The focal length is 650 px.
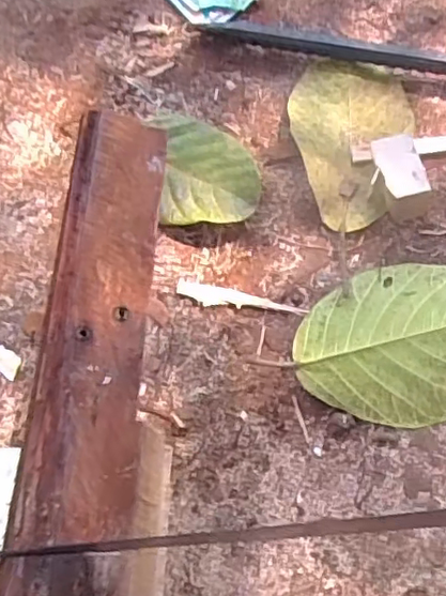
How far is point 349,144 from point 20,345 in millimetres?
309

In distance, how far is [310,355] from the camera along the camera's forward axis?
0.471 m

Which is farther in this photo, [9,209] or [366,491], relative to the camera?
[9,209]

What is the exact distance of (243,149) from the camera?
0.541 metres

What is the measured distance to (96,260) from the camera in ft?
1.254

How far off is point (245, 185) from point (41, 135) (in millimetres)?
195

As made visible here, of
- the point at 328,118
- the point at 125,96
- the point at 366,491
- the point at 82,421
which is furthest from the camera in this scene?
the point at 125,96

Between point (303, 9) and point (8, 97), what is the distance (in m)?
0.286

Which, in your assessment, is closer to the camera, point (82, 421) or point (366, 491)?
point (82, 421)

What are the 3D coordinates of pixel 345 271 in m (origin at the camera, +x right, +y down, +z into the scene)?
(0.099, -0.022, 0.506)

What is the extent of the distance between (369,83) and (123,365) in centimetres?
35.1

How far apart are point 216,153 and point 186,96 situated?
80 mm

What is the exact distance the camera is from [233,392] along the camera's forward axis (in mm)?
488

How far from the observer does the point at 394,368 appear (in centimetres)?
46.0

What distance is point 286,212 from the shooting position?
53.4cm

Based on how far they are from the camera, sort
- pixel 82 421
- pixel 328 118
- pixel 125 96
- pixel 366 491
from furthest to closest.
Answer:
pixel 125 96
pixel 328 118
pixel 366 491
pixel 82 421

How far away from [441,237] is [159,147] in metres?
0.236

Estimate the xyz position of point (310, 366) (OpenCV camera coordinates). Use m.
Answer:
(0.065, 0.049, 0.467)

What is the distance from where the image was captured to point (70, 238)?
38.5cm

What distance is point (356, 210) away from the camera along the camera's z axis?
51.8cm

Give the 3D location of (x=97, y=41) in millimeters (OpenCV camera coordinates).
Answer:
(-115, -244, 623)

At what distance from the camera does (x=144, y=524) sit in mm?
381
